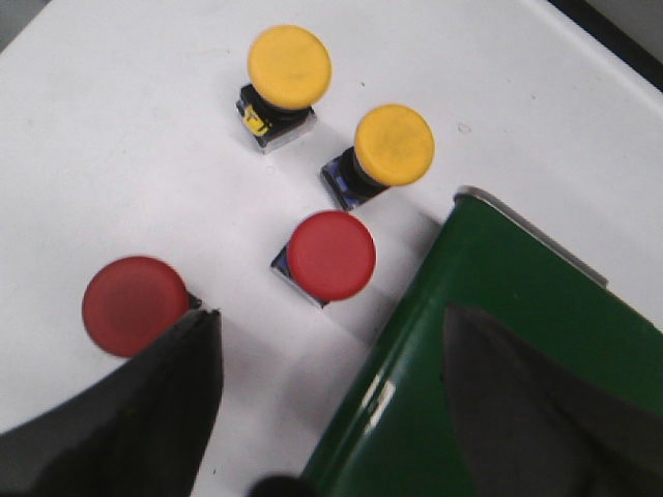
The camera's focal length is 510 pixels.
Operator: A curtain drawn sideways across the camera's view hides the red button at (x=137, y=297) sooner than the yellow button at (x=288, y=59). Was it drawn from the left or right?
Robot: Left.
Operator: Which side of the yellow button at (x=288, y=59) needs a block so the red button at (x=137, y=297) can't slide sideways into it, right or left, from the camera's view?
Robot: Left.
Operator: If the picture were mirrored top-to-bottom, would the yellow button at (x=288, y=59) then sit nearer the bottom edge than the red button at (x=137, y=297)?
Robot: Yes.
